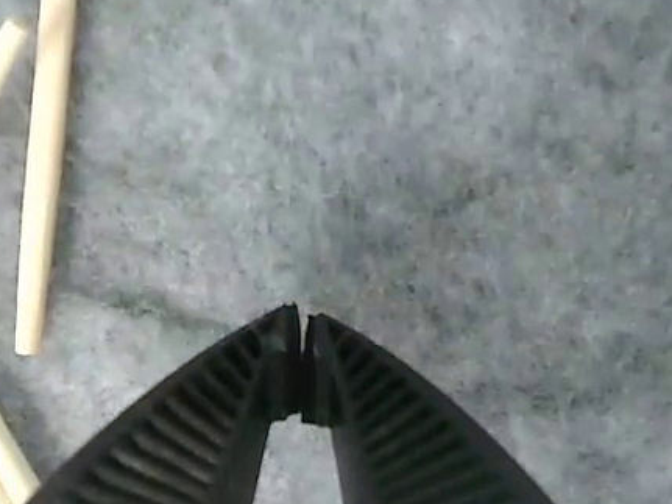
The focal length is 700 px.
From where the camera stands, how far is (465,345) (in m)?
0.129

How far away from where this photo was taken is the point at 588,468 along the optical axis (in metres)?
0.130

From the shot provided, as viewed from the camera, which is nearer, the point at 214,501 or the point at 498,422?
the point at 214,501

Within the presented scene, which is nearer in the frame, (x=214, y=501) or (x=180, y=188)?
(x=214, y=501)

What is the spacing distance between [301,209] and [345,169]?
11mm

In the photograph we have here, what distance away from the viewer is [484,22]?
11.9 centimetres

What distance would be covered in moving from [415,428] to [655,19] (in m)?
0.078

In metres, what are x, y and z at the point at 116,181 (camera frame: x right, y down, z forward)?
(-0.041, -0.013, 0.131)

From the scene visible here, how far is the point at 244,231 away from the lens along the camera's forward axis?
0.426 ft

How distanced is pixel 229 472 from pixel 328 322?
0.034m

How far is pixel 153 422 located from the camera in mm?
98

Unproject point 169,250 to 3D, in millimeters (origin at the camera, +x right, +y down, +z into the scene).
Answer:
(-31, 0, 132)

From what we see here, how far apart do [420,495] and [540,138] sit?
6.5 cm

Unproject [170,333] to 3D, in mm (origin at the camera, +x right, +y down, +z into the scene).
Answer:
(-31, 15, 135)

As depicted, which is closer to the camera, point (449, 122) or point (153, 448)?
point (153, 448)

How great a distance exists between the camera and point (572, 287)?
125 mm

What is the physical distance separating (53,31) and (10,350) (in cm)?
6.1

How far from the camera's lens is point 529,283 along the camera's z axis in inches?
4.96

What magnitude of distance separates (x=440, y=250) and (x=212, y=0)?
0.197 ft

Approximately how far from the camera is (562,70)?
119mm

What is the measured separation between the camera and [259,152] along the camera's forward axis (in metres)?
0.127
